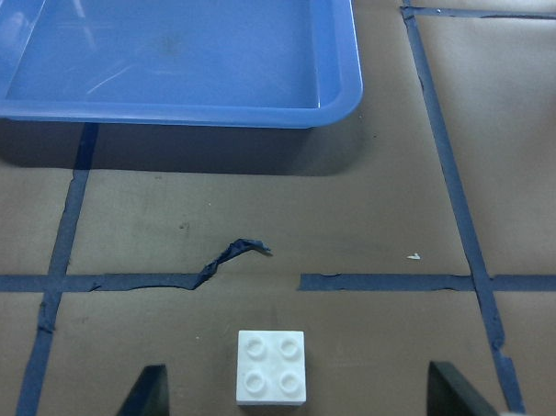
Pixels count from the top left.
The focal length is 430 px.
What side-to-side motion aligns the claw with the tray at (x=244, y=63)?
It's 2.7 cm left.
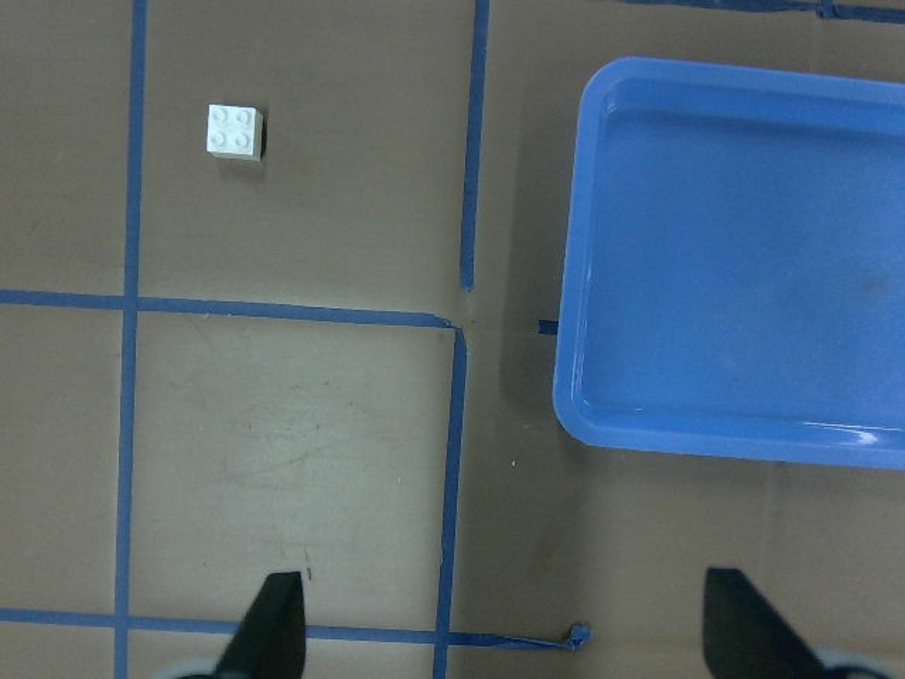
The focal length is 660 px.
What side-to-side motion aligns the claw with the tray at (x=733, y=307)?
It's 18.7 cm right.
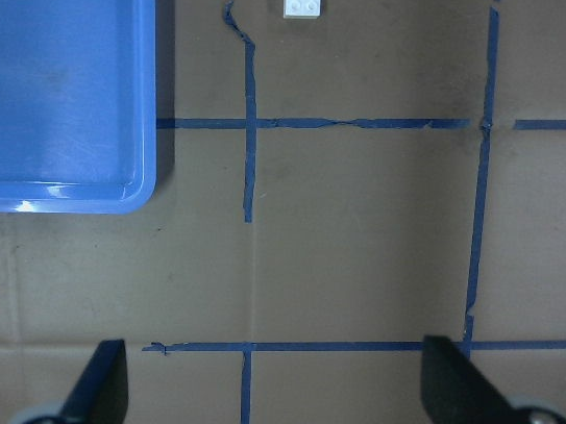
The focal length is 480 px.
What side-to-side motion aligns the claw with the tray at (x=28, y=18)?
It's 21.1 cm left.
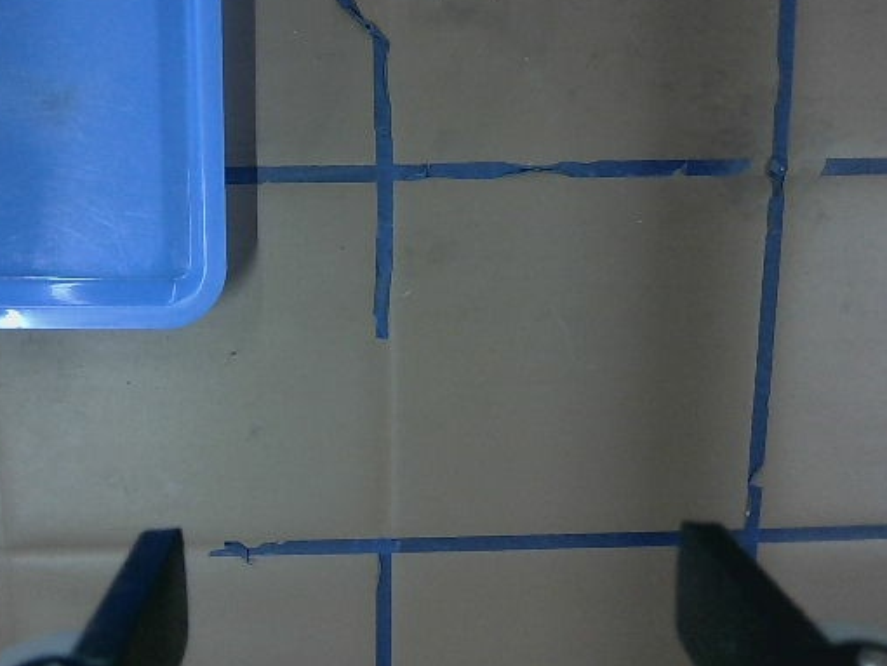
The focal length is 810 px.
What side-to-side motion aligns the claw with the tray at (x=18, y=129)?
It's 21.7 cm left.
